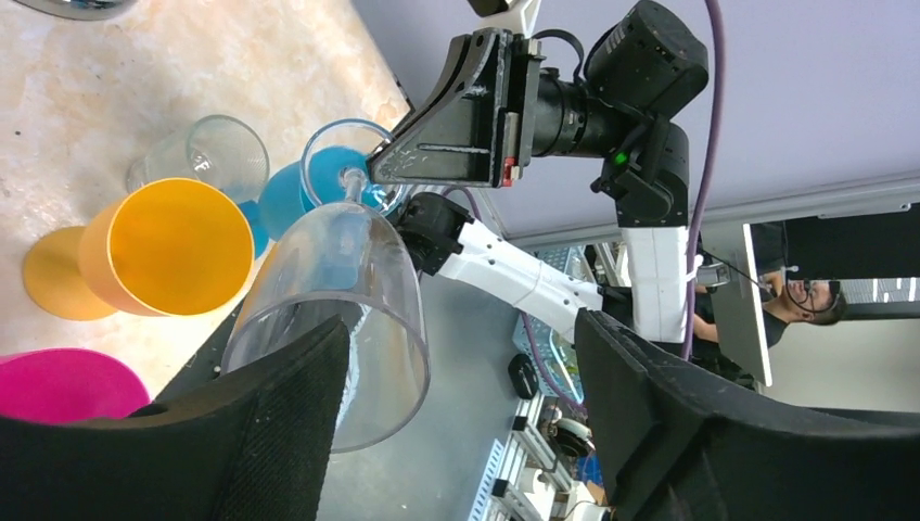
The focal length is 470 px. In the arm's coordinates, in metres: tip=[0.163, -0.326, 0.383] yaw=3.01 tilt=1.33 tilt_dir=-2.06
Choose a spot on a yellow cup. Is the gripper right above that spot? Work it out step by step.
Yellow cup: at (161, 255)
Where the gripper would land: (74, 360)
Error right in the image ~ 0.003 m
Error up in the image ~ 0.065 m
Image right, in the arm's axes = (cos(yaw), sin(yaw)) = (cos(3.01), sin(3.01)) = (-0.991, 0.131)
Image up, in the arm's axes = (-sin(yaw), cos(yaw)) = (-0.131, -0.991)
Move = error right * image right + error up * image up = 0.003 * (-0.991, 0.131) + 0.065 * (-0.131, -0.991) = (-0.011, -0.064) m
Goal = tip + move = (0.163, -0.326) + (-0.011, -0.064) = (0.152, -0.390) m
Length of the move = sqrt((-0.011)**2 + (-0.064)**2) = 0.065 m
Lined up (within 0.02 m)? 0.065 >= 0.02, so no
